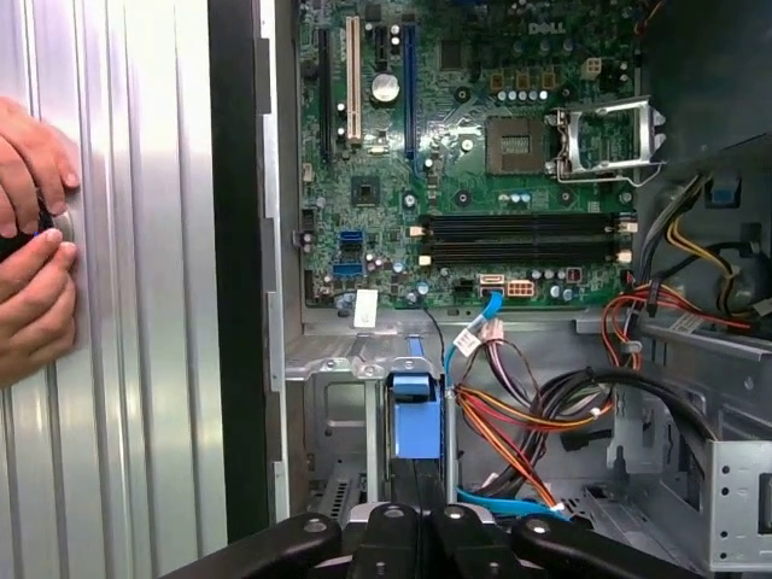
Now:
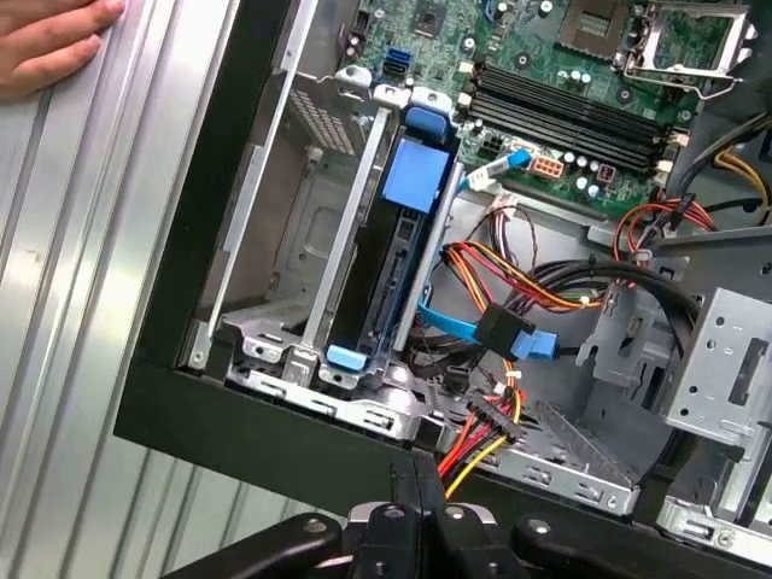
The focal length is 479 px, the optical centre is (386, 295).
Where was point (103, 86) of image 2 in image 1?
[96, 340]
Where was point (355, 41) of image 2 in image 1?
[308, 238]
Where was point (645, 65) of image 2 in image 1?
[575, 168]
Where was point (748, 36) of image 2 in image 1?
[657, 122]
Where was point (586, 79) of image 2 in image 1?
[526, 197]
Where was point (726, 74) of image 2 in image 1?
[650, 160]
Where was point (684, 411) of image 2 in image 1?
[723, 555]
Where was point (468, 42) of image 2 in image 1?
[409, 199]
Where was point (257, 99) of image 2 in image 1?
[263, 429]
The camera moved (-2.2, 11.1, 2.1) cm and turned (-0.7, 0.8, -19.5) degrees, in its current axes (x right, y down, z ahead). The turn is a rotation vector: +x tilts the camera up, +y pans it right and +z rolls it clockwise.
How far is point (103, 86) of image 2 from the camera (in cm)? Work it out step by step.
In image 1: (96, 340)
Lens distortion: small
Corrected for the turn = (96, 340) rotated by (0.7, -0.8, 19.5) degrees = (89, 233)
Shift in y = 233 - 86 = 147 px
Pixels from centre = 233 - 295 = -62 px
Depth = (focal length * move down - pixels from centre * move ahead) / shift = (479 * 11.1 - (-62) * 2.1) / 147 = (5316.9 - (-130.2)) / 147 = 5447.1 / 147 = 37.1 cm
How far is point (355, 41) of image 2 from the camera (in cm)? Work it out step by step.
In image 1: (308, 238)
Lens distortion: small
Corrected for the turn = (308, 238) rotated by (0.7, -0.8, 19.5) degrees = (326, 208)
Shift in y = 208 - 41 = 167 px
Pixels from centre = 208 - 295 = -87 px
Depth = (focal length * move down - pixels from centre * move ahead) / shift = (479 * 11.1 - (-87) * 2.1) / 167 = (5316.9 - (-182.7)) / 167 = 5499.6 / 167 = 32.9 cm
